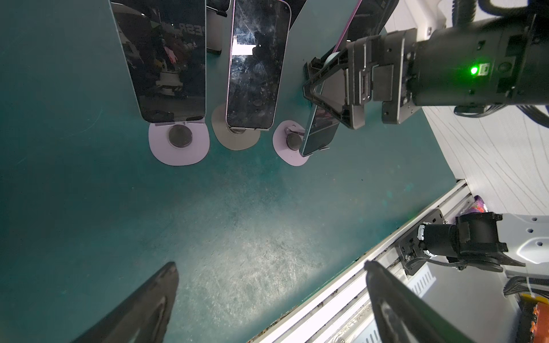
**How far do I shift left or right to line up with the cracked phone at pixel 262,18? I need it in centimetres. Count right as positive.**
-0.7

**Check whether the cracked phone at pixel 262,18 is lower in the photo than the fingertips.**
no

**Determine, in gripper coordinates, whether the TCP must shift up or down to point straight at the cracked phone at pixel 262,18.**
up

